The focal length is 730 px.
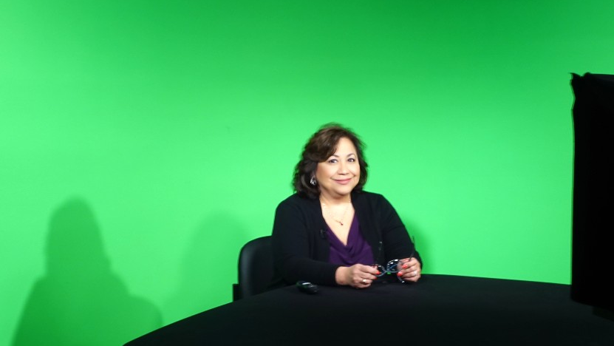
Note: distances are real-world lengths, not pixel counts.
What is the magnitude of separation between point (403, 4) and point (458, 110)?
0.66 m

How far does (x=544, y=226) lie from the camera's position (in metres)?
3.78

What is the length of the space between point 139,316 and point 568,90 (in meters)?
2.52

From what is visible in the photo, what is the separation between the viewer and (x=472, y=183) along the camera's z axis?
3903 mm

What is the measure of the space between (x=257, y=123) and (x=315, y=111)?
1.08ft

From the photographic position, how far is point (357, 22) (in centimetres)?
402

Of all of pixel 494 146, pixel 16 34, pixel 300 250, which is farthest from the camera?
pixel 494 146

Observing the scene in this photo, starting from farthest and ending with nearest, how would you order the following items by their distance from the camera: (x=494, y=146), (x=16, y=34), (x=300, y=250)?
(x=494, y=146)
(x=16, y=34)
(x=300, y=250)

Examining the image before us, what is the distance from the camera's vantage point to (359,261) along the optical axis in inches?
115

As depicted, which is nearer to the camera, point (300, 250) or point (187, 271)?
point (300, 250)

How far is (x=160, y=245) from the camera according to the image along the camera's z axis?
12.7 ft

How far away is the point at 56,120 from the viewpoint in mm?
3446

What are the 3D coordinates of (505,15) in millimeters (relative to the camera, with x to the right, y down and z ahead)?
(1053, -832, 3810)

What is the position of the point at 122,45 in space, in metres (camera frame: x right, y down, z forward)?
(-0.92, -0.63, 3.67)

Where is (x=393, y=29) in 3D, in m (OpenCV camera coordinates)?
(0.48, -0.79, 4.00)

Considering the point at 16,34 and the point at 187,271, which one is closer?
the point at 16,34

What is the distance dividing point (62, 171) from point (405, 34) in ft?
6.30

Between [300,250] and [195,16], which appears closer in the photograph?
[300,250]

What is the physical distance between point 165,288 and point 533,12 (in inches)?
95.6

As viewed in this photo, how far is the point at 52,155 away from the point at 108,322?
91 centimetres

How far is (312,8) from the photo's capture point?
4026 millimetres

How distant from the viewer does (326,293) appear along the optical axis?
223 centimetres

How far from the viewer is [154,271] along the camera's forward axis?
387 cm
